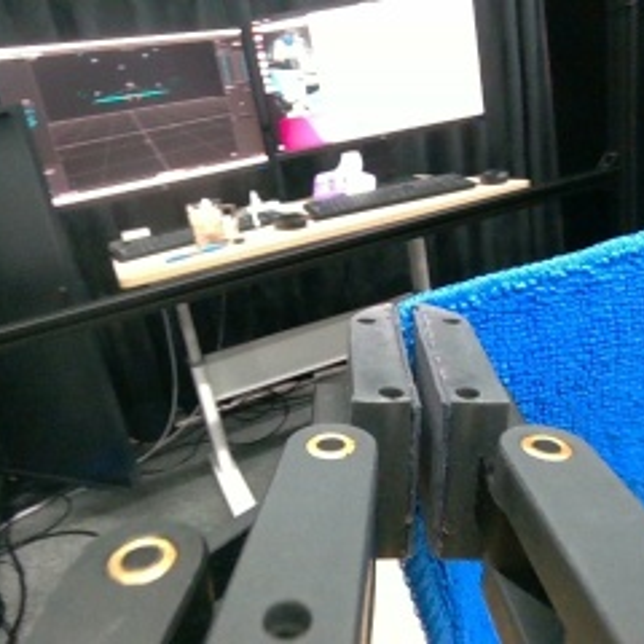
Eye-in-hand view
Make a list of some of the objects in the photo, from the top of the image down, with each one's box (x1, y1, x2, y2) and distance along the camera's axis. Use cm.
computer monitor: [252, 0, 483, 156]; 159.4 cm
black computer mouse: [478, 169, 510, 185]; 151.2 cm
black keyboard: [303, 174, 478, 220]; 149.0 cm
white desk: [113, 180, 529, 515]; 181.6 cm
black computer mouse: [274, 212, 309, 231]; 135.3 cm
black keyboard: [107, 228, 193, 263]; 134.3 cm

